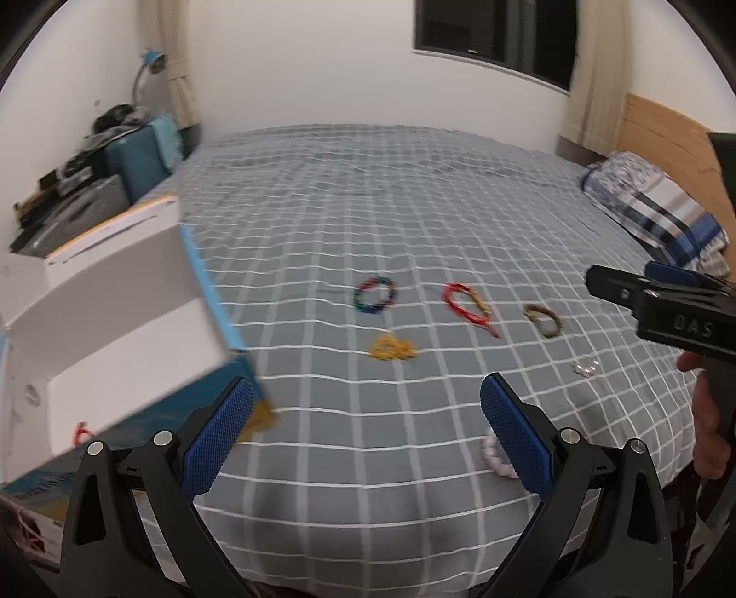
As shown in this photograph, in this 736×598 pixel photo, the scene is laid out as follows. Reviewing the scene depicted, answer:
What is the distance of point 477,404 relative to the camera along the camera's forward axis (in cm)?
26.1

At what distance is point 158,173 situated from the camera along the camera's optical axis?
0.791m

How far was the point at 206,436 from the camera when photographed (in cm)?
7.0

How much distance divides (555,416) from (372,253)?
0.349 m

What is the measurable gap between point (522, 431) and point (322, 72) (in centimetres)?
128.2

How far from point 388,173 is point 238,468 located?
2.651ft

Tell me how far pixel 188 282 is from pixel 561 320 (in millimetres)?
531

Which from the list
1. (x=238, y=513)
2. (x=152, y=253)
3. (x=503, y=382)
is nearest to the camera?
(x=503, y=382)

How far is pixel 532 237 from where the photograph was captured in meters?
0.547

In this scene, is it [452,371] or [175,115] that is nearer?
[452,371]

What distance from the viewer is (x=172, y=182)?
74.7 centimetres

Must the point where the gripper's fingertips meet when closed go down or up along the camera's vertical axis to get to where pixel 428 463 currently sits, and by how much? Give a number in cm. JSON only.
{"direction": "down", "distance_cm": 10.7}

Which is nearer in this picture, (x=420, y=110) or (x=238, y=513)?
(x=238, y=513)

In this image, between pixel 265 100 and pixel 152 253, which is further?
pixel 265 100

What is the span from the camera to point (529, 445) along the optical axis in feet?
0.221

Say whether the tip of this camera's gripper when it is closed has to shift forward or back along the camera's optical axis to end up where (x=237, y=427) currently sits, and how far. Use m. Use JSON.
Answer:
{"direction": "back", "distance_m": 0.039}

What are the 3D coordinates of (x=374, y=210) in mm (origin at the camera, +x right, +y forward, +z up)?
(17, 582, 196)

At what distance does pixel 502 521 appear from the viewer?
0.548 feet

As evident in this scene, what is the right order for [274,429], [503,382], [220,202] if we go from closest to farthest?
[503,382], [274,429], [220,202]

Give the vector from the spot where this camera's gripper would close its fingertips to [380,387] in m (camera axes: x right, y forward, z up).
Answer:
(0.015, 0.149, -0.052)

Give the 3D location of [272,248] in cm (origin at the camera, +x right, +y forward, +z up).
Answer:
(-15.8, 45.1, 9.1)

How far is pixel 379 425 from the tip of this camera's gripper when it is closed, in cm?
14.2

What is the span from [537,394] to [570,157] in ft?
4.813

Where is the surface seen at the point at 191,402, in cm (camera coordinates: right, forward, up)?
(-11.6, 15.3, -6.6)

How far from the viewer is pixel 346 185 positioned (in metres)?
0.703

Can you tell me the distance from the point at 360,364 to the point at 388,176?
0.634 meters

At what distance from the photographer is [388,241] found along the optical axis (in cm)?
47.6
